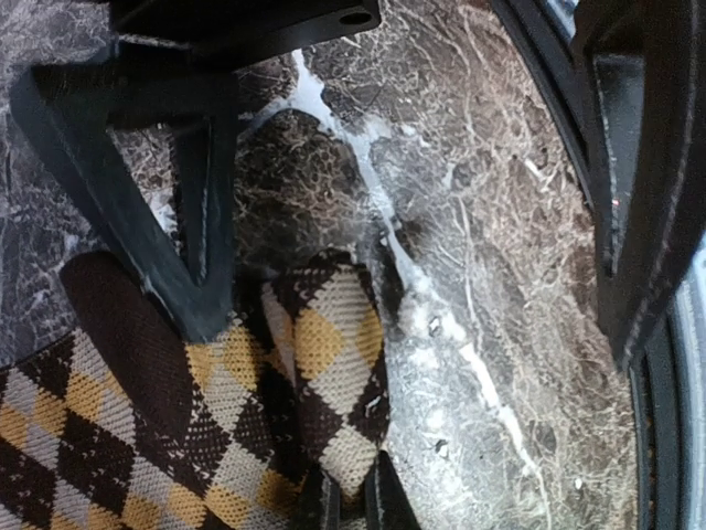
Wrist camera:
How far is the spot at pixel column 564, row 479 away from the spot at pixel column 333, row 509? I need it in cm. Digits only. 10.7
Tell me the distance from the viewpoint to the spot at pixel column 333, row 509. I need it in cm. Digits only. 6.9
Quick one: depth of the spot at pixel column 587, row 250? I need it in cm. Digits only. 13.9
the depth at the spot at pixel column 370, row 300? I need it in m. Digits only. 0.086
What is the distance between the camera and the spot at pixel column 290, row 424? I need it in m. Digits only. 0.098
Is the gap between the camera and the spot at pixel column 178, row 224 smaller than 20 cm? Yes.
